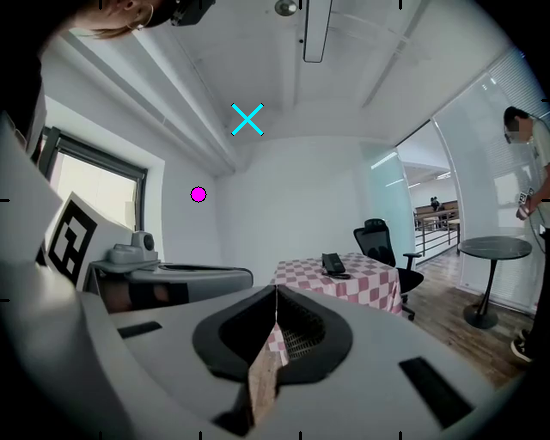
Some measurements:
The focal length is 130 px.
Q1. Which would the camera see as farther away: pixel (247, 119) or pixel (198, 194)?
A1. Looks like pixel (247, 119).

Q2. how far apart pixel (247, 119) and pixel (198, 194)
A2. Straight line: 5.7 feet.

